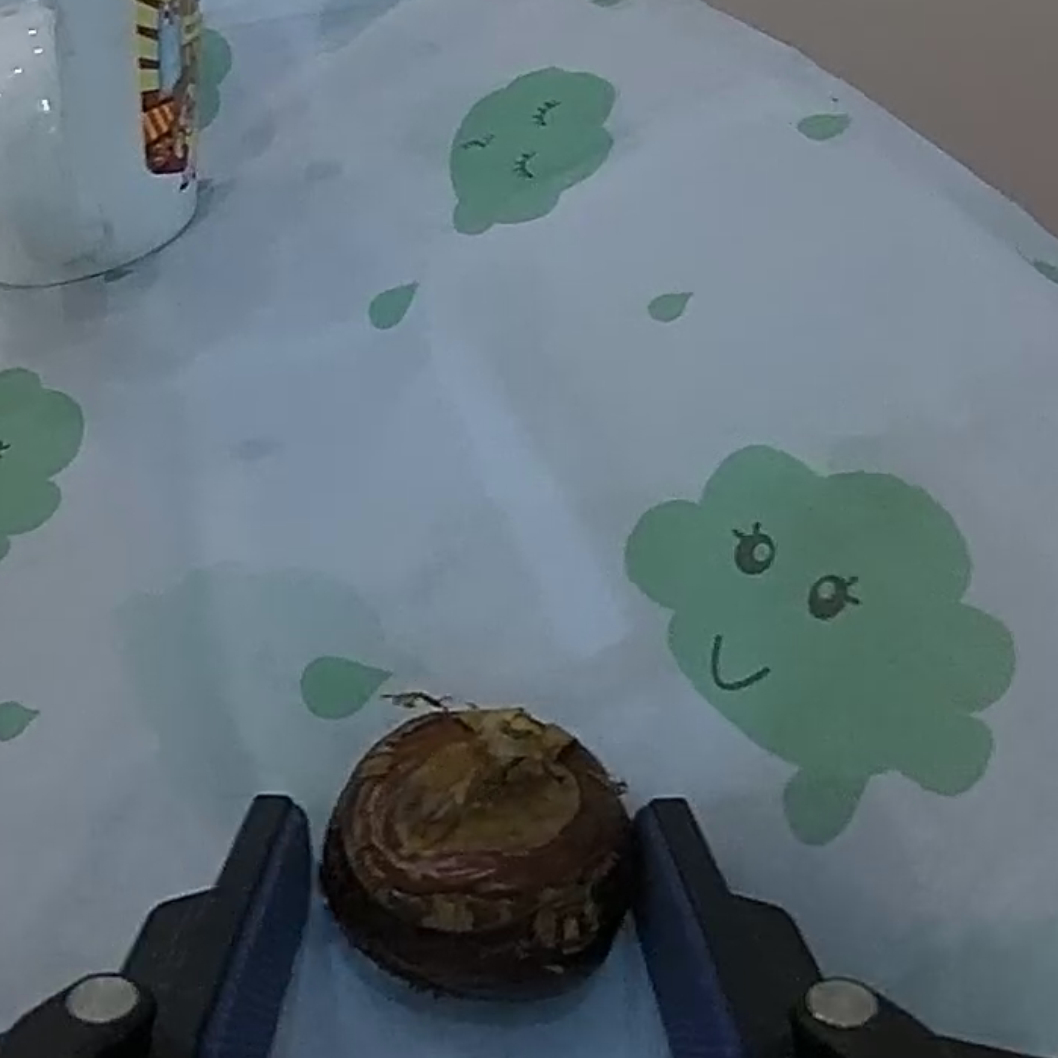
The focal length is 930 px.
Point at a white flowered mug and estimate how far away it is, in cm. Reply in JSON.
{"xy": [44, 50], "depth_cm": 16.1}
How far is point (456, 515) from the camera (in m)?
0.163
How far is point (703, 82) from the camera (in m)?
0.200
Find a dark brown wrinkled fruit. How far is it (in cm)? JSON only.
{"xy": [482, 863], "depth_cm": 10.2}
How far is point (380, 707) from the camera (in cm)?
14.1
